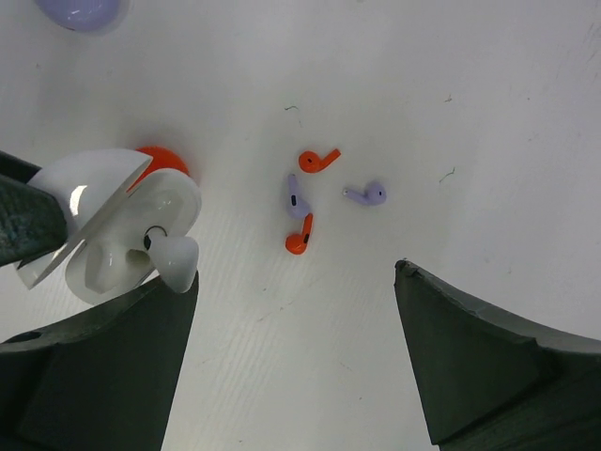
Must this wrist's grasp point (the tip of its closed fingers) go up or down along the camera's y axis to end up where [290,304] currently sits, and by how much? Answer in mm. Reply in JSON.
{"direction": "down", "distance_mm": 44}

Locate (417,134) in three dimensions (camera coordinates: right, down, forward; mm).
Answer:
(91, -72, 285)

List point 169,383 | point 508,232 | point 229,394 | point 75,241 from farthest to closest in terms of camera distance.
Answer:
1. point 508,232
2. point 229,394
3. point 169,383
4. point 75,241

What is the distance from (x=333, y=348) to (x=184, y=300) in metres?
0.195

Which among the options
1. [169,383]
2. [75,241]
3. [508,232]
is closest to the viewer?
[75,241]

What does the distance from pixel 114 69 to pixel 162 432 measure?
8.98 inches

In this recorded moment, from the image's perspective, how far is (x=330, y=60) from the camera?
26.6cm

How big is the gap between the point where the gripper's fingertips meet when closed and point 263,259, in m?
0.132

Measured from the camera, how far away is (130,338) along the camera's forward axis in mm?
90

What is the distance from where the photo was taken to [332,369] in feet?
0.992

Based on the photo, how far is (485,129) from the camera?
11.58 inches

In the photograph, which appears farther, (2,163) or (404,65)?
(404,65)

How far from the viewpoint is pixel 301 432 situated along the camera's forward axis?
1.004ft

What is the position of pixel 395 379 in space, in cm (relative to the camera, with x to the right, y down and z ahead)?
(8.2, 13.1, 31.3)

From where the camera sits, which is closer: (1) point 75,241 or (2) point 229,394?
(1) point 75,241

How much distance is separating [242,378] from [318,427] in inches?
3.19

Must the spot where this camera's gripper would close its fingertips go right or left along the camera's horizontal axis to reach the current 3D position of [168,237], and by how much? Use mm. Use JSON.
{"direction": "left", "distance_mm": 38}

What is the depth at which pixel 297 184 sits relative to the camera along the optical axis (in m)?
0.272

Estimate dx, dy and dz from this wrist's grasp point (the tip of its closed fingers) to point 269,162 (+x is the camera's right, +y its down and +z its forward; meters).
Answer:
(-0.020, -0.064, 0.120)

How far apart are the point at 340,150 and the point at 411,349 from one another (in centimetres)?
17.8

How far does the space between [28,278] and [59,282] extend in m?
0.196

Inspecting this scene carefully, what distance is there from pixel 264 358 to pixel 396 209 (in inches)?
6.22

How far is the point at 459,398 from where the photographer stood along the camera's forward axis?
3.62 inches

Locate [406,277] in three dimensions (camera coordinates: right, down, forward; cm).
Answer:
(3.9, 1.9, 13.6)

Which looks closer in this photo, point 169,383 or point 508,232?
point 169,383

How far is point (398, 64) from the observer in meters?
0.275

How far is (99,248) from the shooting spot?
107 mm
